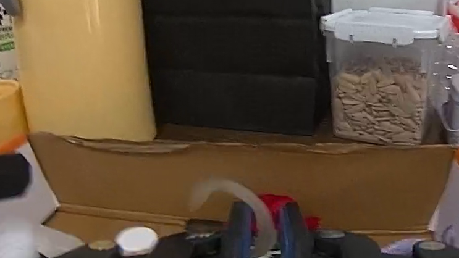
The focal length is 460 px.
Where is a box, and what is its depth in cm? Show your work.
Pixel: (384, 55)
Opposite edges: (330, 72), (434, 79)
Size in pixels = √((434 − 330)² + (79 − 72)²) = 104 px
Actual size ≈ 10.4 cm
Distance = focal length × actual size / size in pixels = 460 × 10.4 / 104 = 46.0 cm
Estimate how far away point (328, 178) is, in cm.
30.6
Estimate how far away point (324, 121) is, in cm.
52.1
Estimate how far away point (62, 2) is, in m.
0.384
